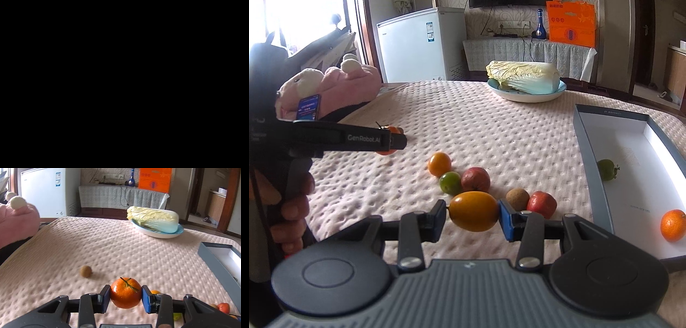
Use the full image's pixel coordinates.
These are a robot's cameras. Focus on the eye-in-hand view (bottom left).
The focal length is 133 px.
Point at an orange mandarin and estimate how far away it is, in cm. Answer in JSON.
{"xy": [126, 292], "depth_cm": 13.5}
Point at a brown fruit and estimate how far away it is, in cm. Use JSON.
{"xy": [86, 271], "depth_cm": 25.4}
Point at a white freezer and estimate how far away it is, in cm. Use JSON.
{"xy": [50, 187], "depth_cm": 137.3}
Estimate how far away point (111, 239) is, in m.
0.406
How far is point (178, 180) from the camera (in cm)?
175.3
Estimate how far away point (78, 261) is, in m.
0.302
